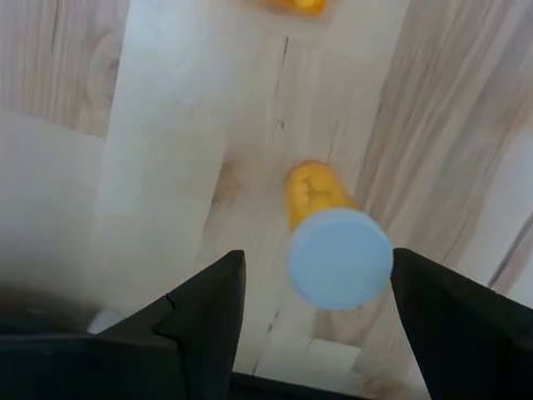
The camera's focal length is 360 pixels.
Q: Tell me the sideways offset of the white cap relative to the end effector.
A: Approximately 0.3 cm right.
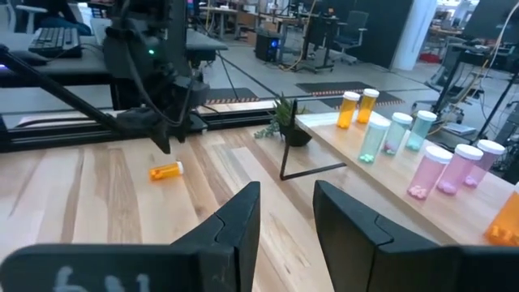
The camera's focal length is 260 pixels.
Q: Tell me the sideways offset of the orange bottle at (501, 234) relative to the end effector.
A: Approximately 22.5 cm right.
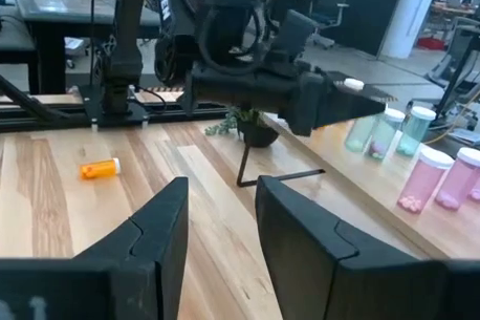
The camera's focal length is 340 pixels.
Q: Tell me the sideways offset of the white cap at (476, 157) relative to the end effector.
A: Approximately 26.4 cm right.
